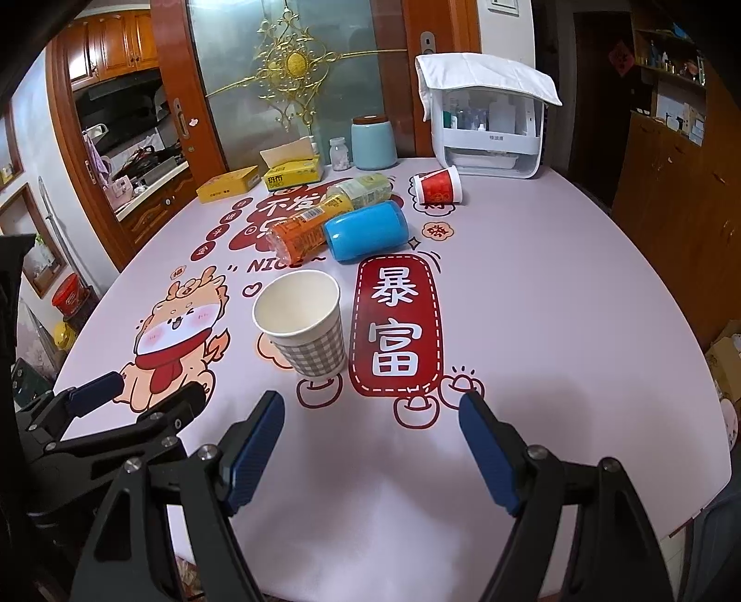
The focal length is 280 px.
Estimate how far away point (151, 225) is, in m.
1.206
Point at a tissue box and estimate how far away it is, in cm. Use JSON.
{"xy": [289, 174], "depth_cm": 59.3}
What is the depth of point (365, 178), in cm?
44.6
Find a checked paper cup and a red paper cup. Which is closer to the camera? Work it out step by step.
Checked paper cup: at (297, 310), depth ≈ 25.2 cm
Red paper cup: at (436, 186), depth ≈ 43.8 cm
Comparison: 25.2 < 43.8
Answer: checked paper cup
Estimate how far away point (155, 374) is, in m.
0.285
